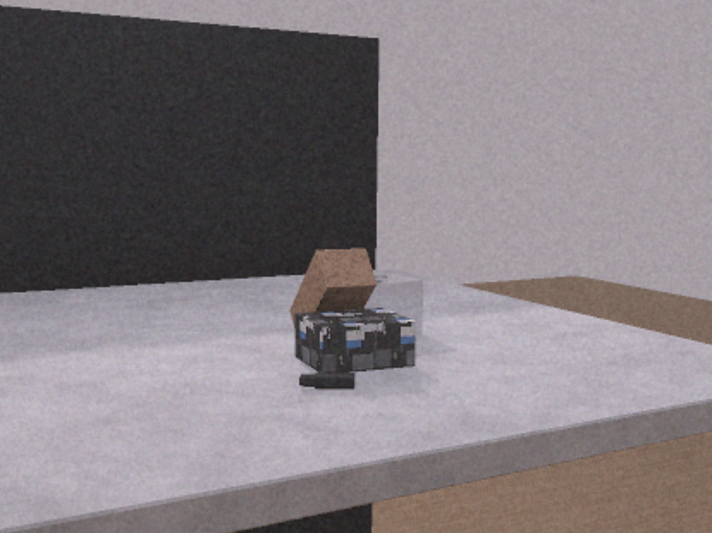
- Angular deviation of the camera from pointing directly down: 83 degrees
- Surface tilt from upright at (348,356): 0 degrees
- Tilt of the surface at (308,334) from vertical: 0 degrees
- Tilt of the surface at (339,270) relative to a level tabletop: 48 degrees
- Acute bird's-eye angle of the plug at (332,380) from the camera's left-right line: 2 degrees
